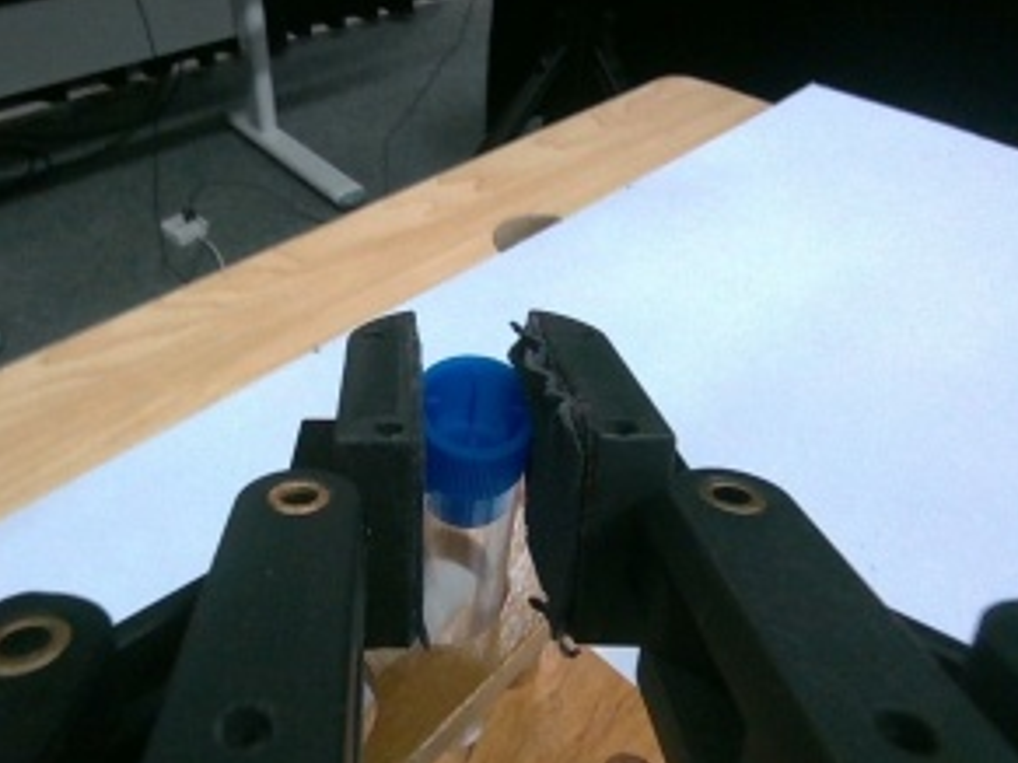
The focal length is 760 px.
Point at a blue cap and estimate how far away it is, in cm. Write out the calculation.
Location: (477, 425)
Edges: (477, 358), (477, 523)
Size in pixels = 523 - 358 = 165 px
Physical size ≈ 2.0 cm
Depth = focal length * physical size / size in pixels = 760 * 2.0 / 165 = 9.2 cm
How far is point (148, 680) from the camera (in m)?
0.063
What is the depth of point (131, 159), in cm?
171.8
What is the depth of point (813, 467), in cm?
25.7
